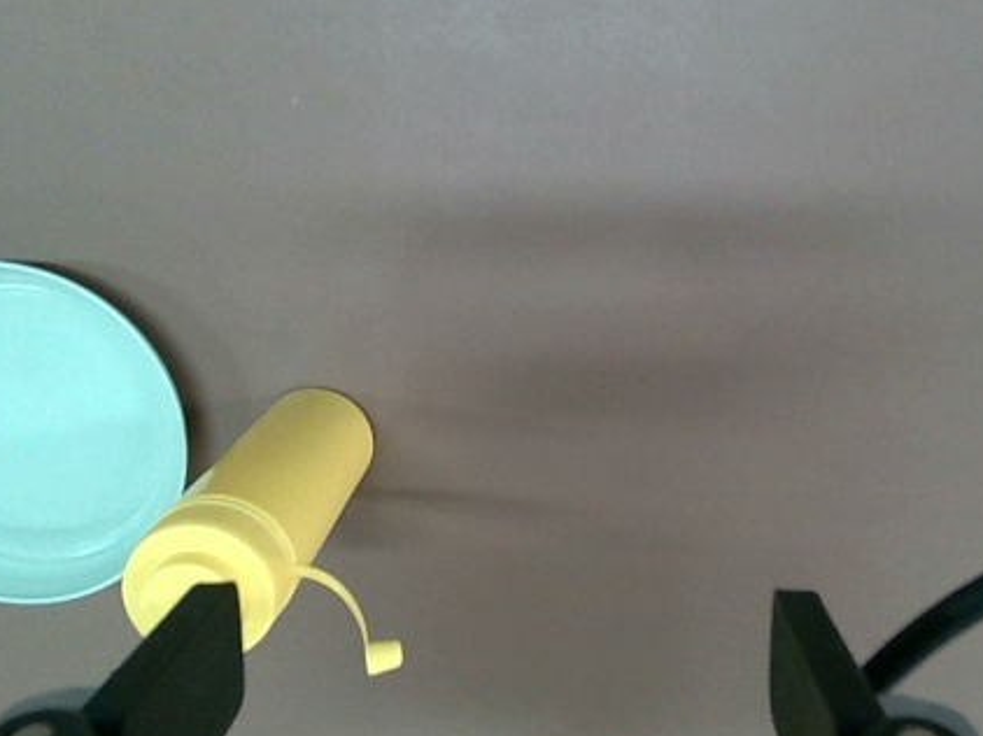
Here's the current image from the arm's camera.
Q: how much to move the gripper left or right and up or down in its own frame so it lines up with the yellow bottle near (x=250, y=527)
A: 11.6 centimeters to the left; 6.0 centimeters down
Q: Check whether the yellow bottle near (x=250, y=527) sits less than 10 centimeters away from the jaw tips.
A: nope
